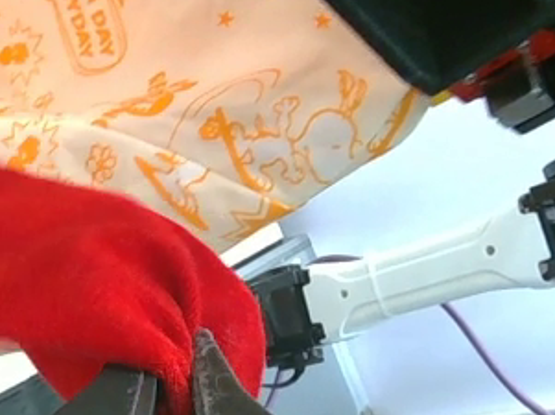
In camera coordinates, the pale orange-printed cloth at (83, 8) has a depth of 32.8 cm.
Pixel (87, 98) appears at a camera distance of 33.0 cm.
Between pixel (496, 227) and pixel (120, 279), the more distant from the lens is pixel (496, 227).
